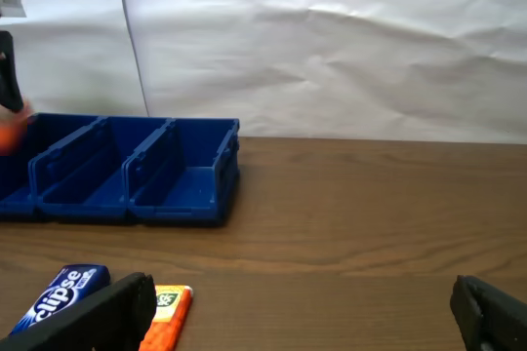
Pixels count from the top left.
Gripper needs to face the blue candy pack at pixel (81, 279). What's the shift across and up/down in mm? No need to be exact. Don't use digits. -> One hundred ninety-six millimetres left and one hundred thirty-one millimetres down.
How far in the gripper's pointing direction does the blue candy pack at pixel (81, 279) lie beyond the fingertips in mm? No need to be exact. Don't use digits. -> One hundred twenty-two millimetres.
